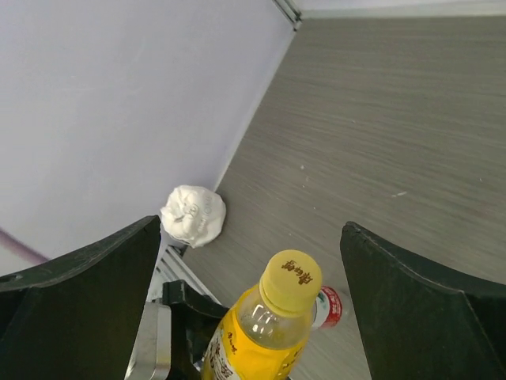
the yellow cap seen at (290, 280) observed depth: 15.8 cm
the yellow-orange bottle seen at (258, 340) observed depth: 17.7 cm
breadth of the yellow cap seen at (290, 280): 3.0 cm
